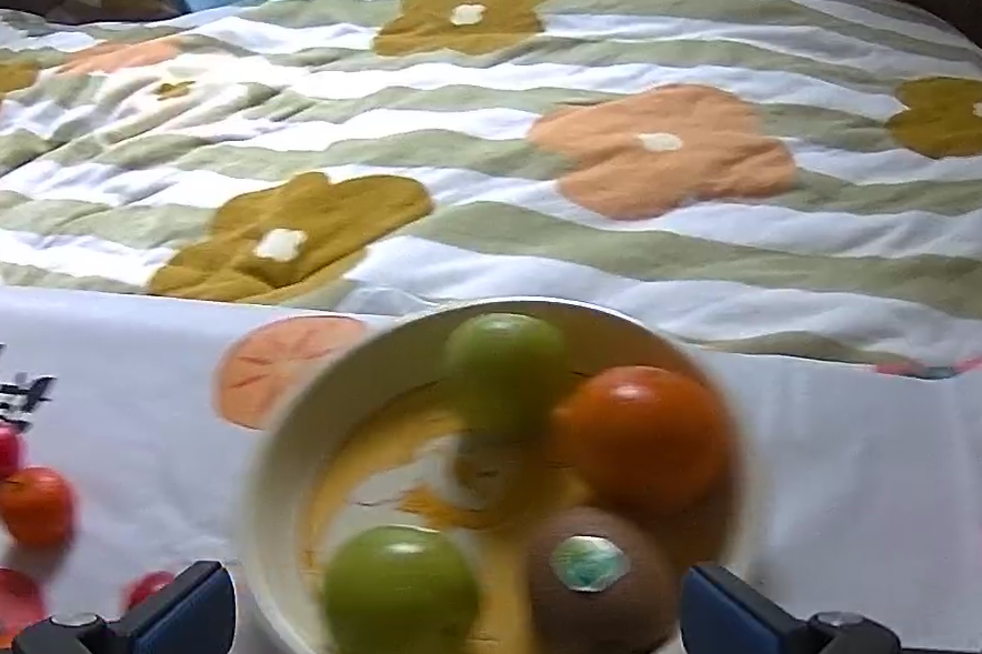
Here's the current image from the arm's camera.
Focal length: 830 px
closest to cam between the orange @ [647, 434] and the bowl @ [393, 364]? The orange.
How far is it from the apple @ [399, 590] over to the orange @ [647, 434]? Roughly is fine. 104 millimetres.
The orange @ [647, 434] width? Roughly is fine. 61 millimetres.
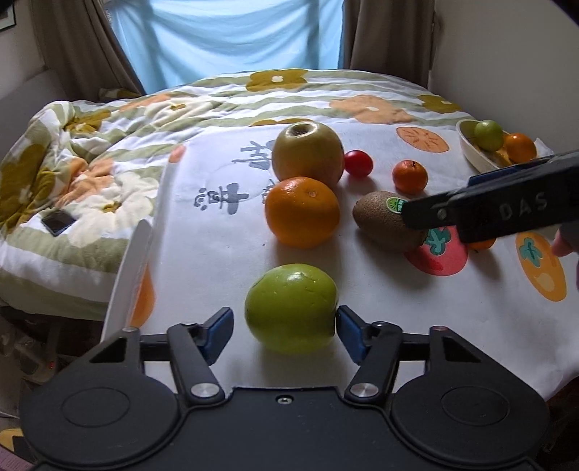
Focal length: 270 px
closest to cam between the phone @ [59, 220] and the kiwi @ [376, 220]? The kiwi.
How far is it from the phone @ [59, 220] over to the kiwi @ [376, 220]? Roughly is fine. 773 millimetres.
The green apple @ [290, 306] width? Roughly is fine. 47 millimetres.
